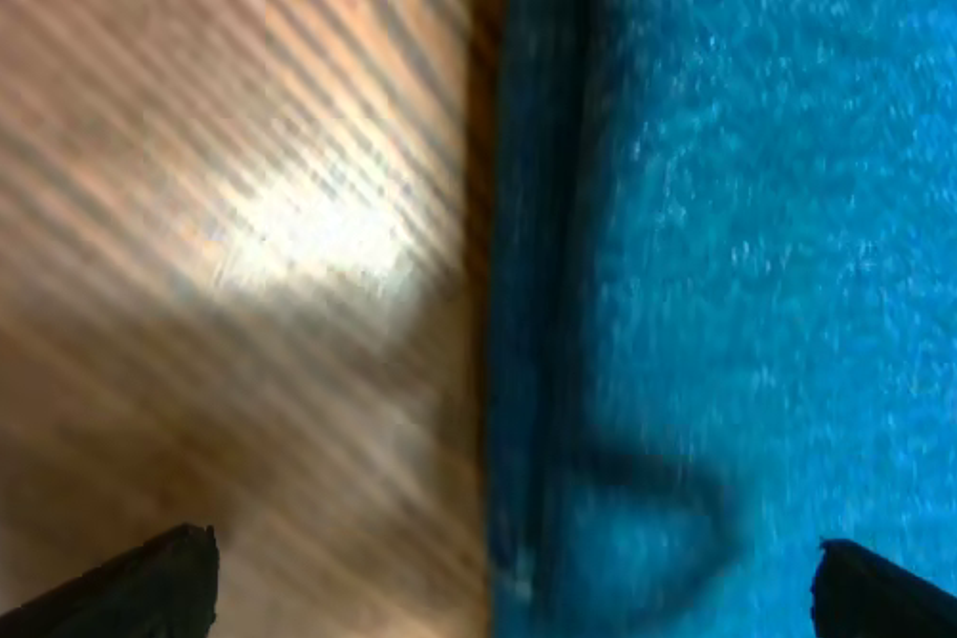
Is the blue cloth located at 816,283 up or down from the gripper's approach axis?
up

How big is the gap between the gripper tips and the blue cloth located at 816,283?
around 0.065 m

